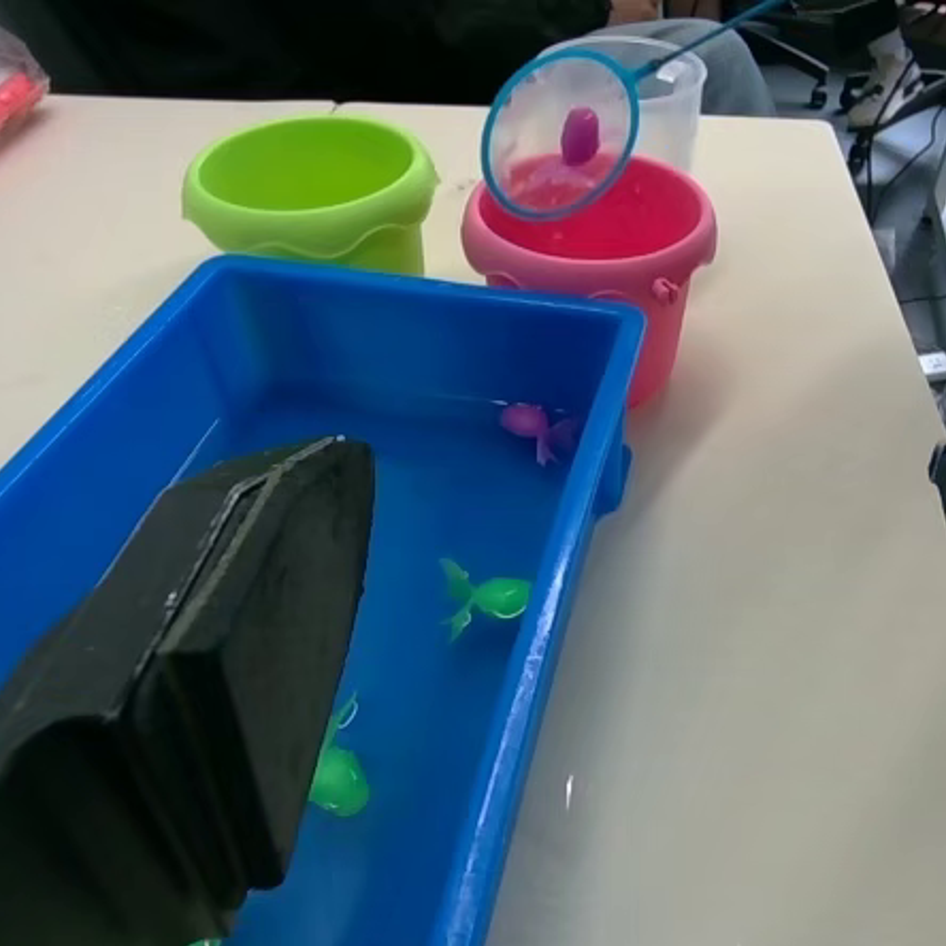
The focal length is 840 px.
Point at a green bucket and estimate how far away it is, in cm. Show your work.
Pixel: (261, 175)
Opposite edges: (187, 170), (430, 201)
Size in the image = √((430 - 187)² + (201 - 170)²) = 245 px
Actual size ≈ 11.5 cm
Depth = focal length · actual size / size in the image = 840 · 11.5 / 245 = 39.4 cm
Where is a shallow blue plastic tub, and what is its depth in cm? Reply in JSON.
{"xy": [267, 352], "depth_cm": 38.6}
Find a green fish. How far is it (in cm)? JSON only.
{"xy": [503, 597], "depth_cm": 31.7}
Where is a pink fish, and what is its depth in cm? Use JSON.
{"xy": [527, 420], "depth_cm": 37.2}
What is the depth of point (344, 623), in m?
0.09
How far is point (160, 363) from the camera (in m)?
0.33
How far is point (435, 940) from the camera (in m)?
0.18
